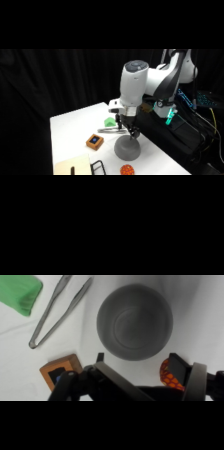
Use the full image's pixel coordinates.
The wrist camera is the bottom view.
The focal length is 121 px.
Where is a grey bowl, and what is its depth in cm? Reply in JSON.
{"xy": [134, 321], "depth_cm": 22.7}
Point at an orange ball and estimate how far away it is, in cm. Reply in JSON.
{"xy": [167, 376], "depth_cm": 26.5}
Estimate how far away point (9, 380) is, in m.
0.365
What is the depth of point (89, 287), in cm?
27.5
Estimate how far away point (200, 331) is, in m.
0.270
